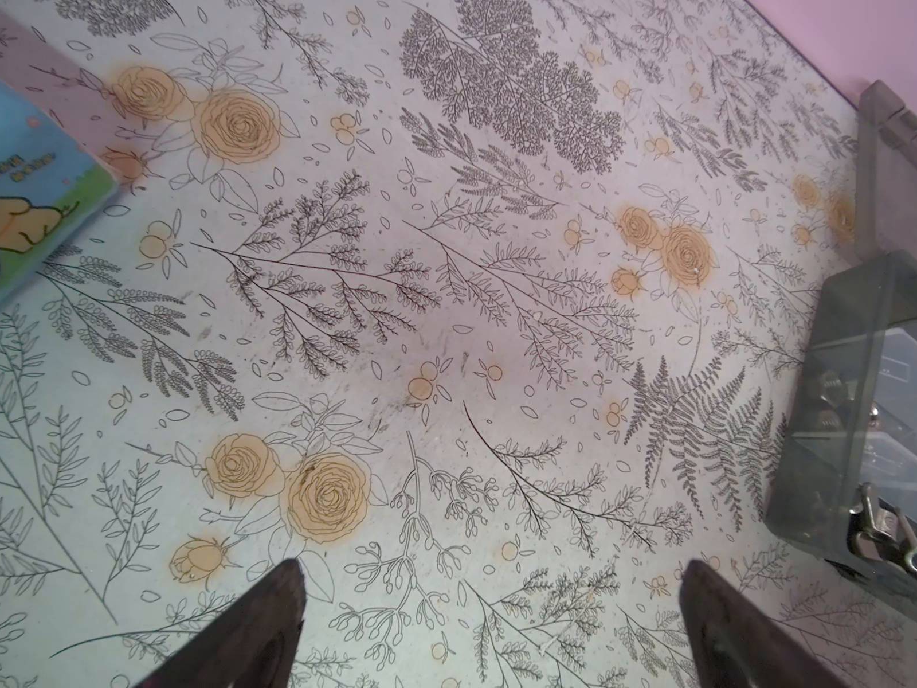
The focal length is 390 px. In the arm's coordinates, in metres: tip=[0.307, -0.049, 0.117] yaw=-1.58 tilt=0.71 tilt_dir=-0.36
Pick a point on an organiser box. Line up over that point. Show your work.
Organiser box: pixel (823, 417)
Where the gripper would land: (428, 509)
Offset right in the image: about 0.246 m
Offset up in the image: about 0.045 m
Image right, in the arm's axes = (cos(yaw), sin(yaw)) = (cos(-1.58), sin(-1.58)) = (-0.009, -1.000)
Image up, in the arm's axes = (-sin(yaw), cos(yaw)) = (1.000, -0.009)
Move = offset right * image right + offset up * image up = 0.246 * (-0.009, -1.000) + 0.045 * (1.000, -0.009) = (0.043, -0.246) m
New position = tip + move = (0.307, -0.049) + (0.043, -0.246) = (0.350, -0.295) m
Length of the move = sqrt(0.043^2 + (-0.246)^2) = 0.250 m
Lined up before the move (within 0.02 m)? 0.250 >= 0.02, so no
